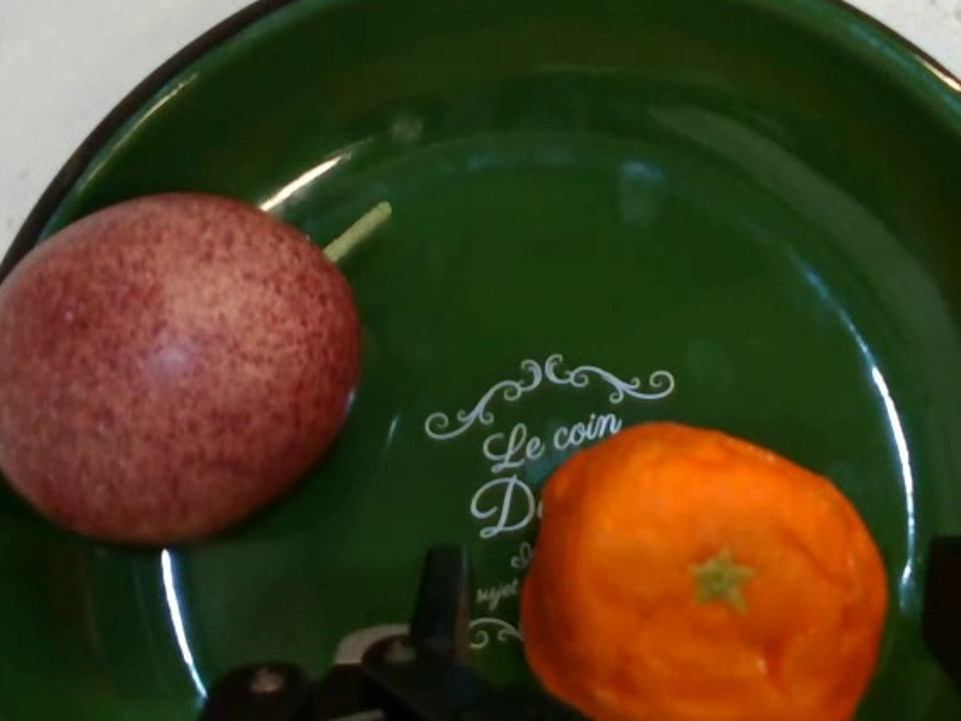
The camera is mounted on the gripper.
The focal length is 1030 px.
The breadth of the speckled red fruit at (159, 369) is about 6.6 centimeters.
Between the green plate at (723, 205) and the orange at (706, 575), the distance is 9.3 centimeters.
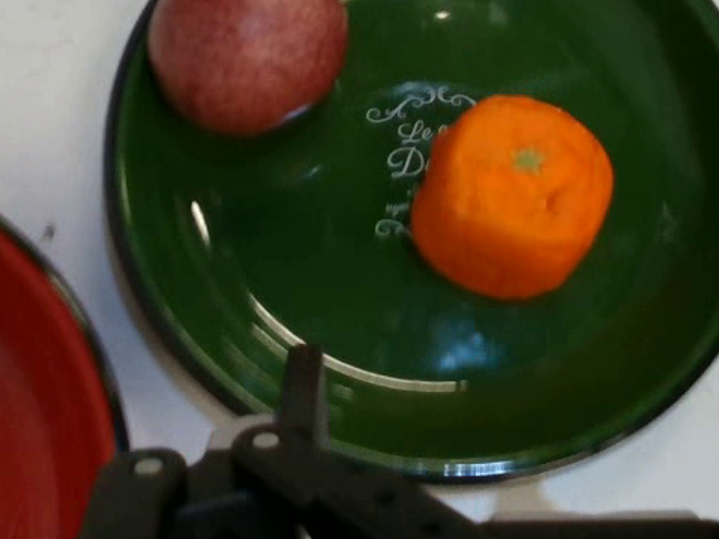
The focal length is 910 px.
The breadth of the orange at (514, 197) is about 5.9 centimeters.
Between the red fruit at (245, 41) and the green plate at (625, 2), the distance is 15.4 centimeters.
